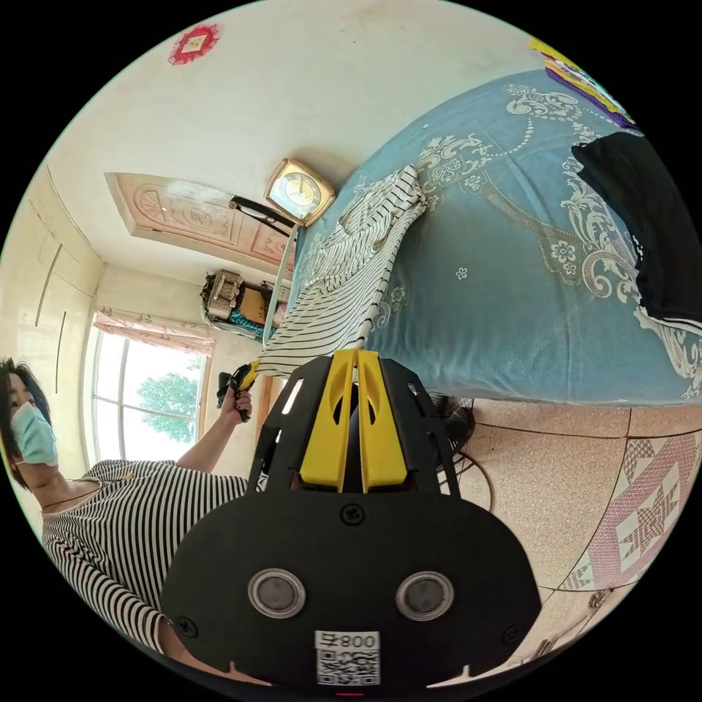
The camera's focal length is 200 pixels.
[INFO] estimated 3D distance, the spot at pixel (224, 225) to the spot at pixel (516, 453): 2.35m
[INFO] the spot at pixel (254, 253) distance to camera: 1.81m
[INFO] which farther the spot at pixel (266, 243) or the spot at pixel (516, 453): the spot at pixel (266, 243)
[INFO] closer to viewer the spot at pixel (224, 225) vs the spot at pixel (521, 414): the spot at pixel (521, 414)
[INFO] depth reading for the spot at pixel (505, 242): 0.23m
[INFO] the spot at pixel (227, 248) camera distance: 1.69m
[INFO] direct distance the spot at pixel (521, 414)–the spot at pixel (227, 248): 2.56m
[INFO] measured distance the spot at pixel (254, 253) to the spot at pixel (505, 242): 2.19m
